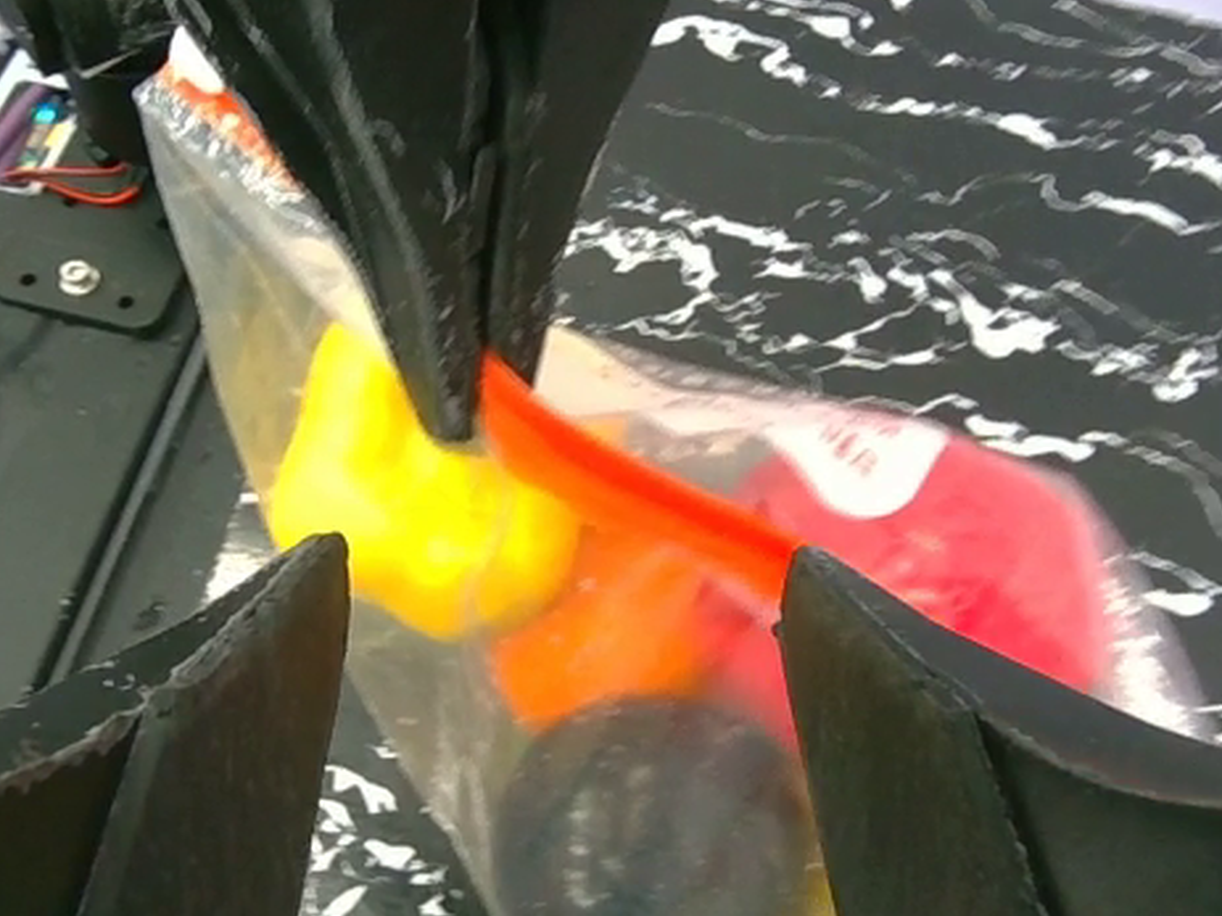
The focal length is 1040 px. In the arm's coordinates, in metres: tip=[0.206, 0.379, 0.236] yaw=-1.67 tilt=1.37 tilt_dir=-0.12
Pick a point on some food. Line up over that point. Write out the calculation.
Food: at (397, 487)
Spot straight below the gripper: (474, 802)
Error right in the image ≈ -0.025 m
Error up in the image ≈ 0.032 m
Image right, in the arm's axes = (cos(yaw), sin(yaw)) = (cos(-1.67), sin(-1.67)) = (-0.099, -0.995)
Image up, in the arm's axes = (-sin(yaw), cos(yaw)) = (0.995, -0.099)
Move = error right * image right + error up * image up = -0.025 * (-0.099, -0.995) + 0.032 * (0.995, -0.099) = (0.034, 0.022) m
Target = tip + move = (0.206, 0.379) + (0.034, 0.022) = (0.240, 0.401) m
Distance to move = sqrt(0.034^2 + 0.022^2) = 0.040 m
Lined up before the move (within 0.02 m)? 0.040 >= 0.02, so no
